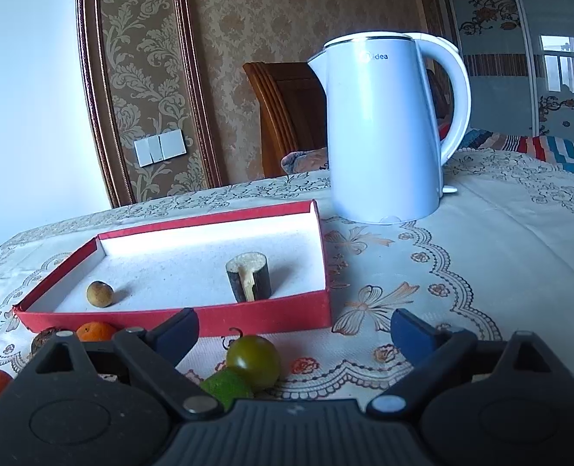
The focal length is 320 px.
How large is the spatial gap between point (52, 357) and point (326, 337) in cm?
18.0

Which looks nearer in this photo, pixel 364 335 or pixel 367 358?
pixel 367 358

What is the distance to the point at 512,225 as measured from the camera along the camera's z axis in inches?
12.02

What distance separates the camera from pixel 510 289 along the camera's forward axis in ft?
0.696

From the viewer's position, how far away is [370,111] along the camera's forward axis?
1.126 feet

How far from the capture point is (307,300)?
0.694ft

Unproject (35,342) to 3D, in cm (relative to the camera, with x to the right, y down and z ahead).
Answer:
(-22.2, 9.6, 20.6)

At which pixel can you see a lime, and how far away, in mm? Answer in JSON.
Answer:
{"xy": [227, 387], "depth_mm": 152}

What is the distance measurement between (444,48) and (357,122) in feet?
0.514

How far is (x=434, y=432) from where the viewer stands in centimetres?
4.5

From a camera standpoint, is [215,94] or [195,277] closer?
[195,277]

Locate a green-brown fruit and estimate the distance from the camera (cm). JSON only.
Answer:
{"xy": [253, 361], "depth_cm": 17.0}

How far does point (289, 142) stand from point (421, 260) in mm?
1034

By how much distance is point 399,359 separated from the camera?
7.09 inches

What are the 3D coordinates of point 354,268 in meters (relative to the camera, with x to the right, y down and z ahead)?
(0.063, 0.033, 0.292)

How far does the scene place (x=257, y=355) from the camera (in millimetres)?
173

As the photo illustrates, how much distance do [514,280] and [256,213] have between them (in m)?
0.290

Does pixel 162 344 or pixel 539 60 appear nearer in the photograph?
pixel 162 344

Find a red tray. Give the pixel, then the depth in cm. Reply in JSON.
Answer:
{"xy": [260, 318], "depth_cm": 21.8}

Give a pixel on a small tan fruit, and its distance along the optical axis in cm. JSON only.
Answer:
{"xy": [99, 294], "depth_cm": 28.0}

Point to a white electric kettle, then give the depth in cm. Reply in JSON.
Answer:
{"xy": [386, 132], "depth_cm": 34.6}

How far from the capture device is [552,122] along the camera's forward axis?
2275 mm
